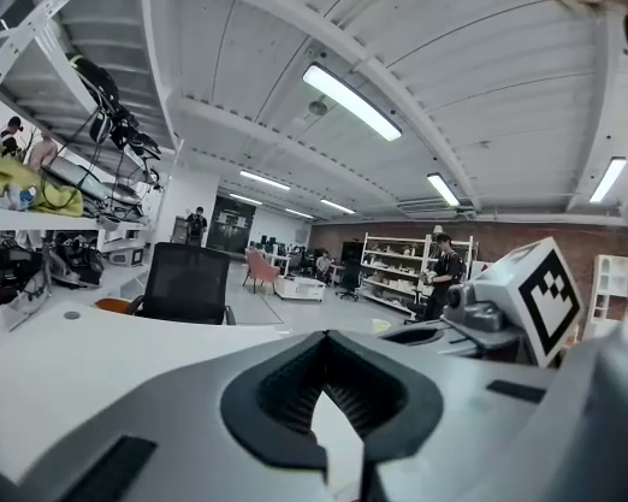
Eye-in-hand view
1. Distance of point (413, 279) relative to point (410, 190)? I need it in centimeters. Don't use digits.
two hundred twelve centimetres
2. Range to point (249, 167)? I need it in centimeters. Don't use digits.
four hundred twenty-five centimetres
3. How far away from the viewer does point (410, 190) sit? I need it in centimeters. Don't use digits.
three hundred sixty-four centimetres
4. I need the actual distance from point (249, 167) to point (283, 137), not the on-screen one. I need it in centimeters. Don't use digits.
one hundred ninety-two centimetres
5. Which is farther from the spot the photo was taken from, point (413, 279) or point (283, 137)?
point (413, 279)
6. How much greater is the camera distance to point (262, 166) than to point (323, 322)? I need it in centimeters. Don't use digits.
one hundred twenty-seven centimetres
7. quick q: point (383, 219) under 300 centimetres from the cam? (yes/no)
no
